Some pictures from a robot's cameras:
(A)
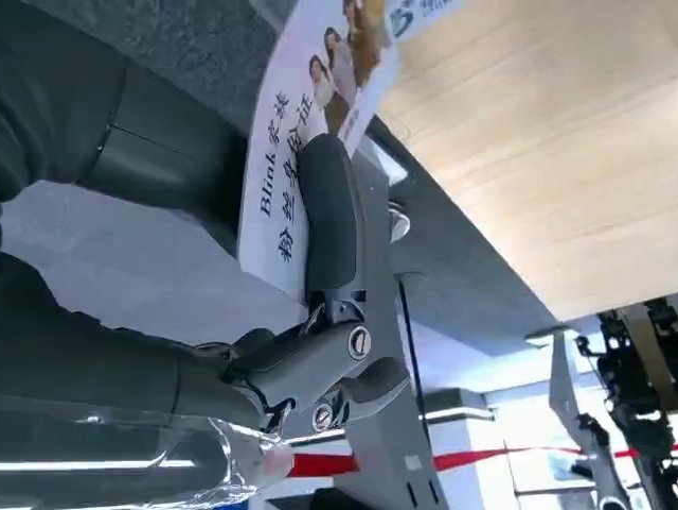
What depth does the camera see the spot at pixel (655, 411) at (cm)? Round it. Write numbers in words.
one hundred sixty-three centimetres
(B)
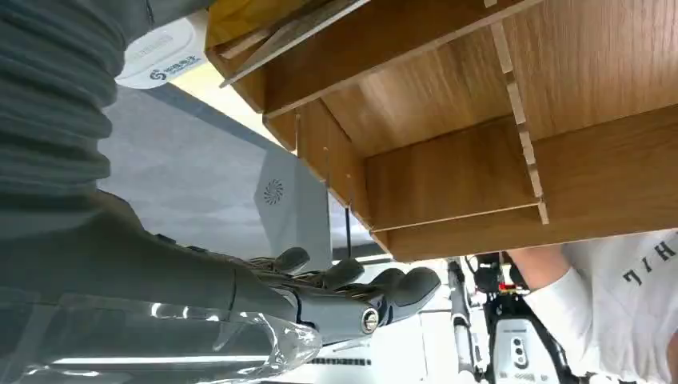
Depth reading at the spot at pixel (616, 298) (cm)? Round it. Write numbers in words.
sixty-eight centimetres
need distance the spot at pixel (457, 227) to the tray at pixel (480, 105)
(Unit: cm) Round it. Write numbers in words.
eight centimetres
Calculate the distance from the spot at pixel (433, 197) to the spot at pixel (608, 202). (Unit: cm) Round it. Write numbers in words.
nine centimetres
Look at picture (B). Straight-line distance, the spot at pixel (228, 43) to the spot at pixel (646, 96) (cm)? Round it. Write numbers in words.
twenty-one centimetres
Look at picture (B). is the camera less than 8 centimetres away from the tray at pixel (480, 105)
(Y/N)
N
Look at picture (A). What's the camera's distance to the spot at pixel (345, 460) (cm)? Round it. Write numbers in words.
one hundred two centimetres
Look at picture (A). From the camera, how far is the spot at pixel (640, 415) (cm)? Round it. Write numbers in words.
one hundred sixty-five centimetres
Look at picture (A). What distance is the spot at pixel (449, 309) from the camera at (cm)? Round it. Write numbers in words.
two hundred seventy-three centimetres
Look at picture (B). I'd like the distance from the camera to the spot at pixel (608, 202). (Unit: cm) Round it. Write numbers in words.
eighteen centimetres
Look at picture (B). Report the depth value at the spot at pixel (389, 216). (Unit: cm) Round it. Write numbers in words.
twenty-two centimetres
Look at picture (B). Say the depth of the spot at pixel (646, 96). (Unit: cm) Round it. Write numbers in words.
eighteen centimetres
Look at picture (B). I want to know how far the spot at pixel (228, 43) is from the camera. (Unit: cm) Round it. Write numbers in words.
thirteen centimetres
